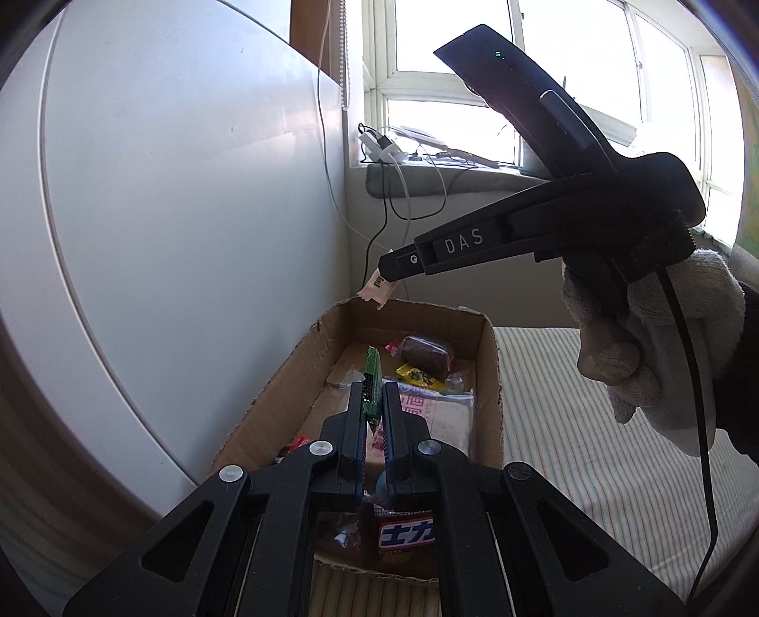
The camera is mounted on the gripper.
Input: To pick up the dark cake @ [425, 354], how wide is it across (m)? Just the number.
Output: 0.033
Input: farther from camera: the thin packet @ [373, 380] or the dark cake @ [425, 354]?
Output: dark cake
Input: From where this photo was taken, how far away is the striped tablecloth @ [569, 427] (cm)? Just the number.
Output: 22.7
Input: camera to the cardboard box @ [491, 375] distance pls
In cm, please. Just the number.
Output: 23.7
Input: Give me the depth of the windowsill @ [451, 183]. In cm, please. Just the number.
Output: 59.0
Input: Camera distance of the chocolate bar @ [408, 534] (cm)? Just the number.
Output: 13.1
